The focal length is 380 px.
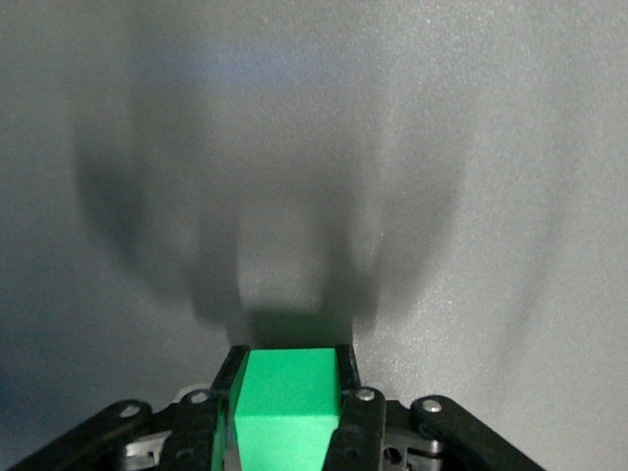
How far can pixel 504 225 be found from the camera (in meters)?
0.140

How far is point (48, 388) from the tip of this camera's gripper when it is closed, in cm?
12.2

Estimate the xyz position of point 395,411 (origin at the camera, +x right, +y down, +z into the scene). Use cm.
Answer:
(2.4, 5.3, 11.6)

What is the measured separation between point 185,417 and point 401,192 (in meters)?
0.101

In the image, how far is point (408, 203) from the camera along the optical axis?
0.140 meters

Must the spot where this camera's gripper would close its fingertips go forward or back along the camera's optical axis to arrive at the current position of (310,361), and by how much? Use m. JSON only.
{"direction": "back", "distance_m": 0.023}

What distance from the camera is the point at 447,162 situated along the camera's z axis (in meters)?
0.134

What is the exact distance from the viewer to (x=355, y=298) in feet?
0.507

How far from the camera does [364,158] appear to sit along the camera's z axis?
136 mm

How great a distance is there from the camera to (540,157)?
13.1 cm

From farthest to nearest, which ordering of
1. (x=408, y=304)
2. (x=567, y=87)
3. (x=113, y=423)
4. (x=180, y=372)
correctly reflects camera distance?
(x=180, y=372)
(x=408, y=304)
(x=567, y=87)
(x=113, y=423)

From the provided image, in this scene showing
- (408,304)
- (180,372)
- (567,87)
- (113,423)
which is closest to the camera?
(113,423)

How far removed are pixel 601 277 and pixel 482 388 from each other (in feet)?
0.214

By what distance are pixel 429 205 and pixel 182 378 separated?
0.438 feet

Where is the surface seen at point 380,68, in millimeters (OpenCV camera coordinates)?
(21, -57, 127)

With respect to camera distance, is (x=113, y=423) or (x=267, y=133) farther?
(x=267, y=133)

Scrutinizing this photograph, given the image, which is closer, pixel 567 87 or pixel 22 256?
pixel 567 87

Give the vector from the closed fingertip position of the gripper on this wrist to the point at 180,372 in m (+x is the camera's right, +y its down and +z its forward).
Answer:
(-0.052, -0.001, 0.009)

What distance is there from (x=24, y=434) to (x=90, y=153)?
156 millimetres

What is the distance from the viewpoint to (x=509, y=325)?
0.500ft

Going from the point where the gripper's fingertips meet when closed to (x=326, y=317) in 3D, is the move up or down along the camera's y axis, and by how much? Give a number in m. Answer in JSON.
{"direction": "up", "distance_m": 0.030}

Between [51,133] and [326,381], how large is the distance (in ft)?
0.451

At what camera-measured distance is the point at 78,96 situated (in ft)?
0.452

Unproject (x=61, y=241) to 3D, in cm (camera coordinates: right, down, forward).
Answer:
(-10.7, 0.1, 15.7)

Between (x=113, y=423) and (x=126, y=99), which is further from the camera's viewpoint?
(x=126, y=99)

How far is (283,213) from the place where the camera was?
145mm

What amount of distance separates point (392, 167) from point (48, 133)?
0.130 meters
